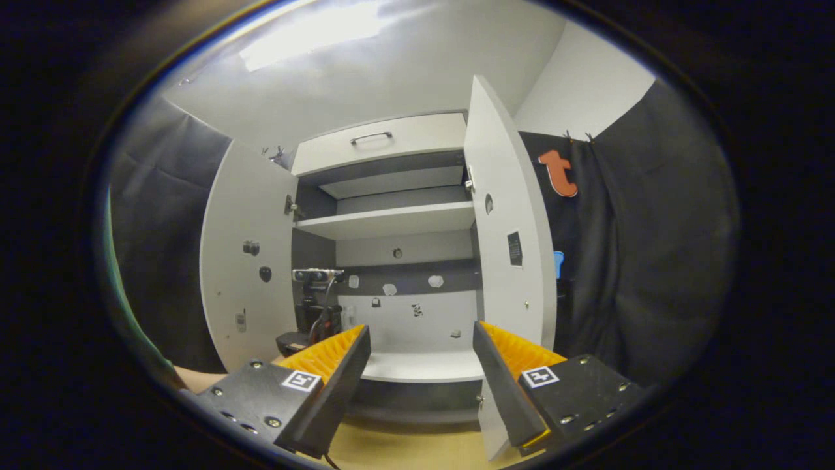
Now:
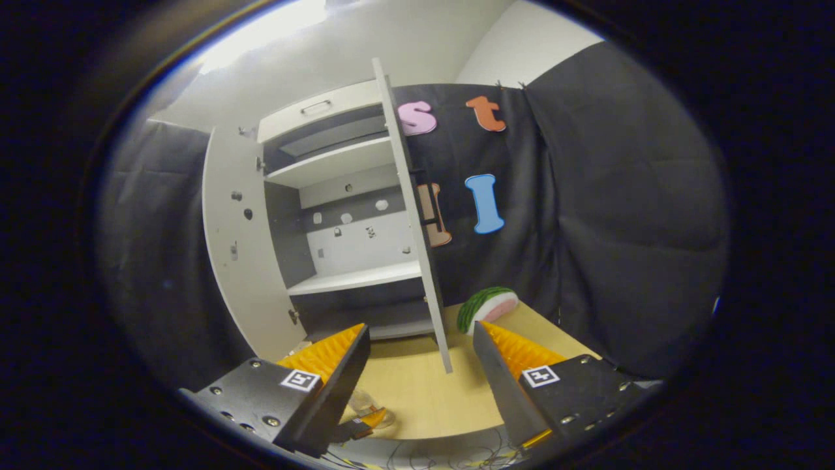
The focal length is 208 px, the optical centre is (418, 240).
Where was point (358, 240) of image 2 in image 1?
[400, 316]
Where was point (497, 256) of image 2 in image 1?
hidden
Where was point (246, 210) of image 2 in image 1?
[263, 268]
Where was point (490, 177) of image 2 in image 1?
[559, 255]
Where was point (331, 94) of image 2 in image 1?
[395, 125]
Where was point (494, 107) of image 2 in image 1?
[566, 165]
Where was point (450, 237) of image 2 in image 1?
hidden
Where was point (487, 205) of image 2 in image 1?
hidden
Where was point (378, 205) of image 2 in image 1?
[431, 281]
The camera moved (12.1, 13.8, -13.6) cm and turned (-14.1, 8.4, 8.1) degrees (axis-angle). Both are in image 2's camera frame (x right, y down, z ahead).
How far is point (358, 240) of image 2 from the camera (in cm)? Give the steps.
In image 1: (400, 316)
Lens distortion: too large to triangulate
Depth ≈ 85.1 cm
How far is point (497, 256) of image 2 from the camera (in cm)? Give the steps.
In image 1: hidden, so can't triangulate
Depth ≈ 96.1 cm
